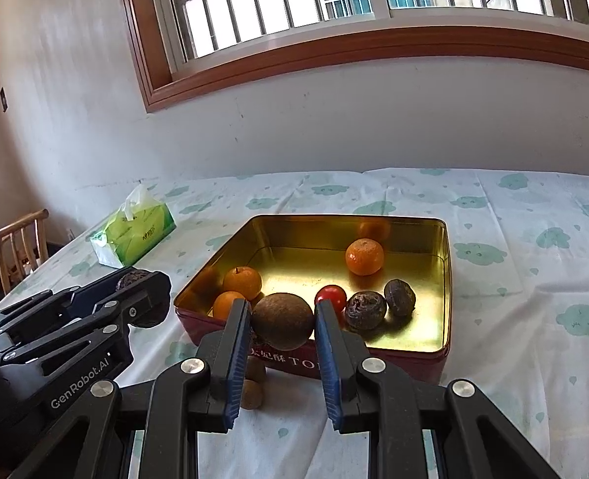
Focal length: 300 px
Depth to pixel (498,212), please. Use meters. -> About 0.365 meters from the camera.
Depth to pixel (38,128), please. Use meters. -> About 1.255 meters from the camera.
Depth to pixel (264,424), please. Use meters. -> About 0.195 meters from the camera.
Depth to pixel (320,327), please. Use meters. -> About 0.105 meters from the camera.
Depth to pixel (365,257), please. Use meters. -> About 0.308 meters from the camera.
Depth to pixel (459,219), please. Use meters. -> About 0.375 meters from the camera.
